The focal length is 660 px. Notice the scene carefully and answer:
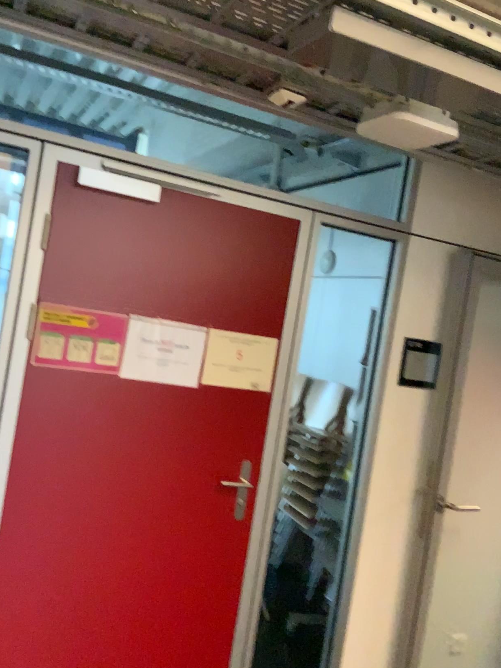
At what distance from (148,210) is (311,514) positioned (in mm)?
2800

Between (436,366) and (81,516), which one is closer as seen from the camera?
(81,516)

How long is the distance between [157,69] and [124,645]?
6.42 feet

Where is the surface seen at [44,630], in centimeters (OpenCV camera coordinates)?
(-71, 101, 226)

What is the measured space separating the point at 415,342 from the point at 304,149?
1.80m

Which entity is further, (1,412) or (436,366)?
(436,366)

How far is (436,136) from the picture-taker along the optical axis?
5.73 feet

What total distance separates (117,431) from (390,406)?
3.83 feet

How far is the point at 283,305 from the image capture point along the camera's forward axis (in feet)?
8.37

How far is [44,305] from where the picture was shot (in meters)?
2.18

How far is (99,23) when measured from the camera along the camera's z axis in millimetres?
1542

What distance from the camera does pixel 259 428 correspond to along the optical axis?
2557 mm

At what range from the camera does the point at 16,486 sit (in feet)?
7.18

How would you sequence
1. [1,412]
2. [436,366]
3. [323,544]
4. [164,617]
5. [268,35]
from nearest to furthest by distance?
[268,35]
[1,412]
[164,617]
[436,366]
[323,544]

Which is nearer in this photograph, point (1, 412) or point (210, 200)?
point (1, 412)

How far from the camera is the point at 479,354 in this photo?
3.00 metres

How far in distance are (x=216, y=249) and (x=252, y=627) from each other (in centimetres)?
147

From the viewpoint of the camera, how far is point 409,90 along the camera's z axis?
1470 millimetres

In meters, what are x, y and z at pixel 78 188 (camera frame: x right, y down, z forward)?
(-0.58, -0.49, 2.19)

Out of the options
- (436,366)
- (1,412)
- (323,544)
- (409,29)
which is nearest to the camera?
(409,29)

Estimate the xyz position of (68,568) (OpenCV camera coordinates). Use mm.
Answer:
(-628, 813, 2282)

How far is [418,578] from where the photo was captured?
2.78 metres

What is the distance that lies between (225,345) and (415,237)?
0.98 metres
